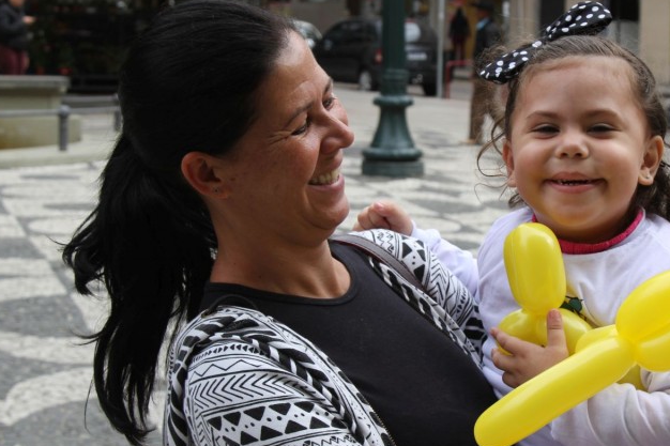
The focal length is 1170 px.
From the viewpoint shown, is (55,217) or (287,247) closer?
(287,247)

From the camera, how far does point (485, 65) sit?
2.04 m

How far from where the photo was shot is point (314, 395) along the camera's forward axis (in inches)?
56.9

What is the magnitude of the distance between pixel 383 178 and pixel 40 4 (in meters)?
11.5

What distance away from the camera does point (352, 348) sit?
160 centimetres

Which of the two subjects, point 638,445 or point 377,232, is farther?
point 377,232

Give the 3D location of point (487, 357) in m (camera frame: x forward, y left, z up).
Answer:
(1.91, -0.25, -0.22)

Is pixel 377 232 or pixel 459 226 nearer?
pixel 377 232

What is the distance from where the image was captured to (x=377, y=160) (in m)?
10.9

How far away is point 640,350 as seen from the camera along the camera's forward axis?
1412mm

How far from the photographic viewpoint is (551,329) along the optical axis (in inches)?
60.5

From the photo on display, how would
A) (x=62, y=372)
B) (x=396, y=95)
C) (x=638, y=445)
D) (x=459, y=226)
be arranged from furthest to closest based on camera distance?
(x=396, y=95)
(x=459, y=226)
(x=62, y=372)
(x=638, y=445)

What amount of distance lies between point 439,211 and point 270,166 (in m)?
7.24

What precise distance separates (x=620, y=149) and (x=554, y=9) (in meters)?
33.5

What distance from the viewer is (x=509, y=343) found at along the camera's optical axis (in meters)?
1.57

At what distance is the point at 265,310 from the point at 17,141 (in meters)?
12.2

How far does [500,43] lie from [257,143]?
0.87 meters

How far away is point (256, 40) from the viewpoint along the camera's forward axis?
1564 millimetres

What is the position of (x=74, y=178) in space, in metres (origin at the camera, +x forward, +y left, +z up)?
(10.74, 2.35, 0.41)

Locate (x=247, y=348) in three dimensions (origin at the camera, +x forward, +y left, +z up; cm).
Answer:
(146, 11, -15)

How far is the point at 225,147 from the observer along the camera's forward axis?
1583 mm

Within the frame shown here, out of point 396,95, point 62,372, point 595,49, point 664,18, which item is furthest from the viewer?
point 664,18

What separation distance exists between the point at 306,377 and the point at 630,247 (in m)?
0.58
